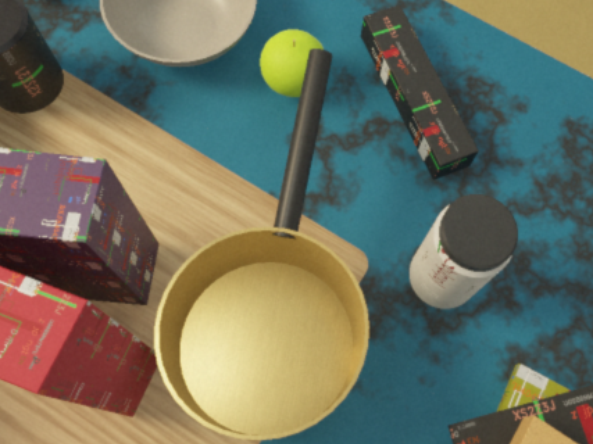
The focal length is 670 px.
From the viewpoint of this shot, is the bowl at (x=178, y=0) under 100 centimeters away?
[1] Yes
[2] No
1
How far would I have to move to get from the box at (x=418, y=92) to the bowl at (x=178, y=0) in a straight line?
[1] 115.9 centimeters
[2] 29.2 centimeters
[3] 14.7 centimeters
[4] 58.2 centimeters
2
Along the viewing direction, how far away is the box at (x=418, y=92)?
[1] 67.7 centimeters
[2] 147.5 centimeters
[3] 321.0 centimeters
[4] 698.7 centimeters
1
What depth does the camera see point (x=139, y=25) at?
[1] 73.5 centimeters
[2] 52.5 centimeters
1
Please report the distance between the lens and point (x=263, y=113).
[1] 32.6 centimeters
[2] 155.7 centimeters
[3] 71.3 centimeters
3
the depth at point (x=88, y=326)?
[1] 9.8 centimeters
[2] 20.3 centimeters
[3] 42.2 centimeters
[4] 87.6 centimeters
3
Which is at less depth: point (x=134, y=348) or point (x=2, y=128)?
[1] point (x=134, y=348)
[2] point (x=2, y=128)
1
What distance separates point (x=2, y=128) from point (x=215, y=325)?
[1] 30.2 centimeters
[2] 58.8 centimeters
1
